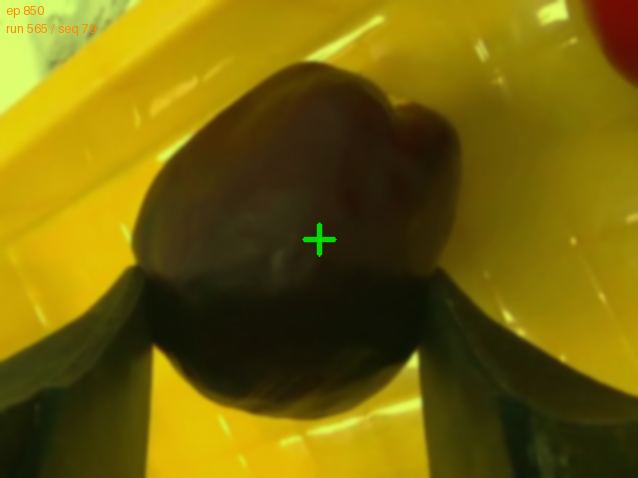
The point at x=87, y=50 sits 13.5 centimeters from the camera.
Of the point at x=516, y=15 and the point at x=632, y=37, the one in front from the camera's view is the point at x=632, y=37.
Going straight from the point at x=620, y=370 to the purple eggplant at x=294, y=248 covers 10.7 centimeters.
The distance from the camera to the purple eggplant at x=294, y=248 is 11.0 centimeters.
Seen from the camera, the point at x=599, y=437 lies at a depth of 4.7 centimeters.
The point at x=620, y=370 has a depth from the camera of 16.4 centimeters.
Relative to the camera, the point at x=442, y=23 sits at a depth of 15.9 centimeters.
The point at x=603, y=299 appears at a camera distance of 16.1 centimeters.
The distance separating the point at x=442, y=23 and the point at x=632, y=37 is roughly 6.8 centimeters.
